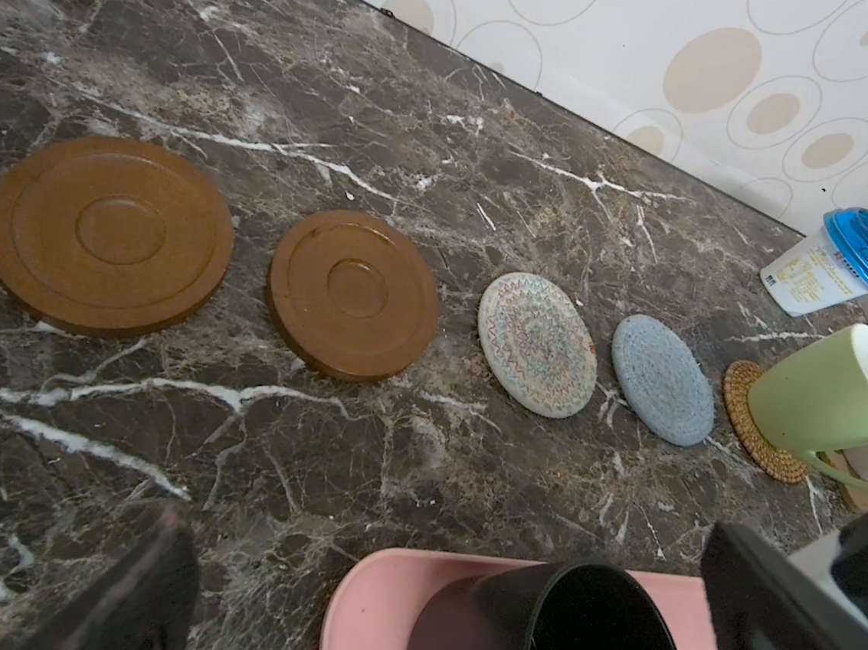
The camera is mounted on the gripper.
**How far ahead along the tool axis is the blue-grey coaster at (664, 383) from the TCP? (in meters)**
0.278 m

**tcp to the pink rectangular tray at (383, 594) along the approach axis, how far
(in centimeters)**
9.4 cm

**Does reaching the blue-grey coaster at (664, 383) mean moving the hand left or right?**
Right

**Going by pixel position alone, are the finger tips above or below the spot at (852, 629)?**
Above

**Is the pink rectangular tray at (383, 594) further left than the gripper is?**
Yes

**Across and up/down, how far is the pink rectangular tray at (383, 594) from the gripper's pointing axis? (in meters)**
0.033 m left, 0.160 m down

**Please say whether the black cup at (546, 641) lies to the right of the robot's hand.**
Yes

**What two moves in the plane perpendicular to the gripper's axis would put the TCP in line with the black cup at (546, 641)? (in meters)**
0.048 m right, 0.183 m down

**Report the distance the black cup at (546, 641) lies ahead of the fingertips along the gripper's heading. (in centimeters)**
8.6 cm

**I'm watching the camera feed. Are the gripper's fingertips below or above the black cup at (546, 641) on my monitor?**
Above

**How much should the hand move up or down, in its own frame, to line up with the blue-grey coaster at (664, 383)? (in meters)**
0.188 m down

